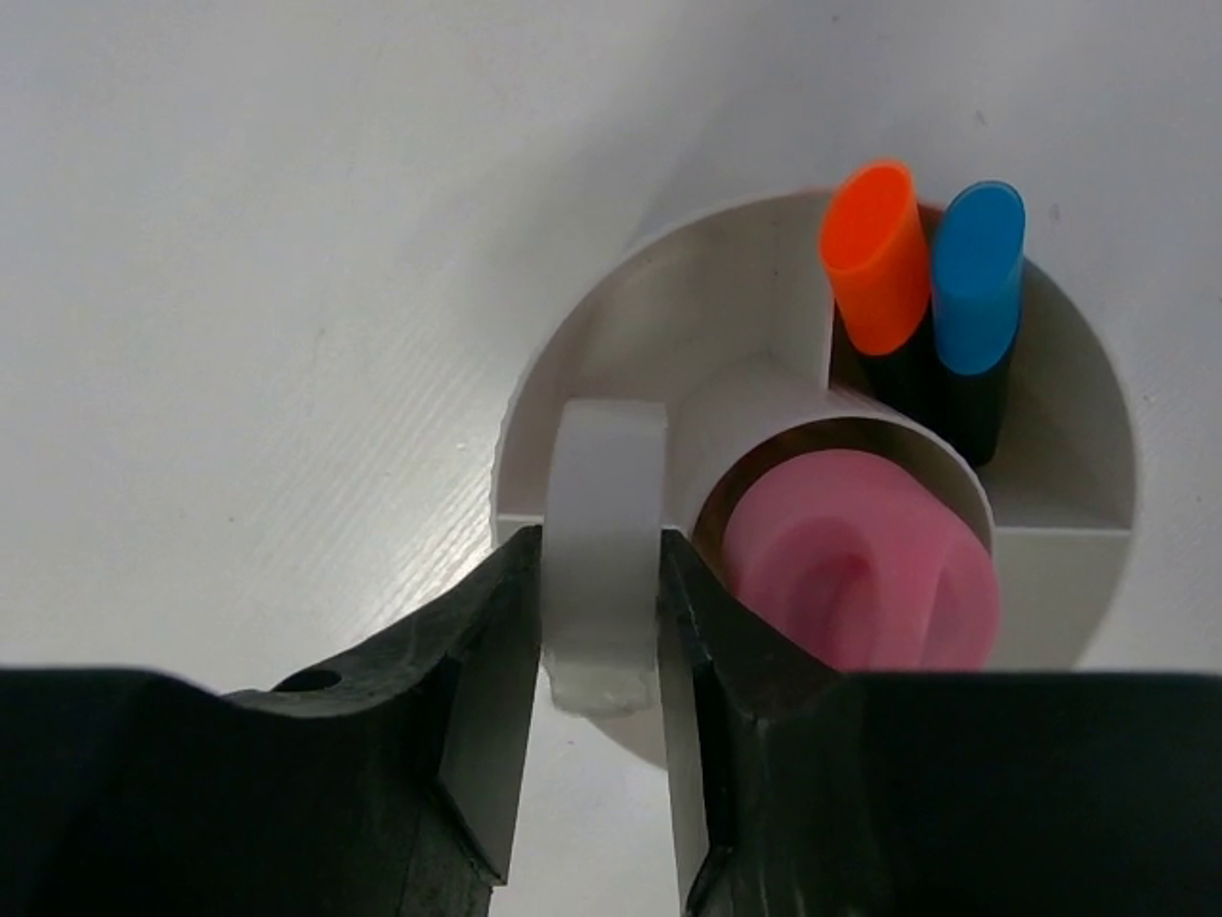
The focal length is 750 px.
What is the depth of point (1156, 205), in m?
0.240
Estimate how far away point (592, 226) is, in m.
0.248
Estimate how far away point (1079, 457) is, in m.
0.171
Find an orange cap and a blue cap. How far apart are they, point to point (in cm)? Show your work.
Orange cap: at (871, 239), depth ≈ 14.4 cm
Blue cap: at (978, 243), depth ≈ 14.0 cm
Offset in the image plane ≈ 1.9 cm
Depth offset = 14.4 - 14.0 = 0.4 cm
Straight-line distance = √(offset in the image plane² + depth offset²) = √(1.9² + 0.4²) = 1.9 cm
